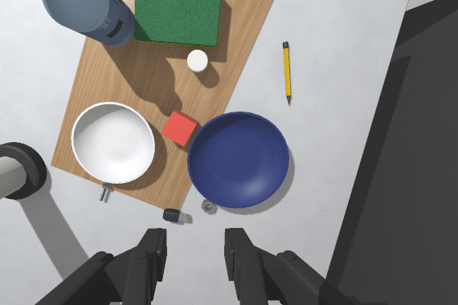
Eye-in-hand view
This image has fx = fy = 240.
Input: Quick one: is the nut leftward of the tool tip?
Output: Nope
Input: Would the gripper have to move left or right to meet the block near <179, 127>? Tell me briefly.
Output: Going by the photo, left.
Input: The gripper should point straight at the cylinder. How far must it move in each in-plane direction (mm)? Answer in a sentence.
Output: That's 3 millimetres to the right and 117 millimetres up.
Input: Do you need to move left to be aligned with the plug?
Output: Yep
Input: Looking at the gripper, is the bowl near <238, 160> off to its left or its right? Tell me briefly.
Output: Right, I think.
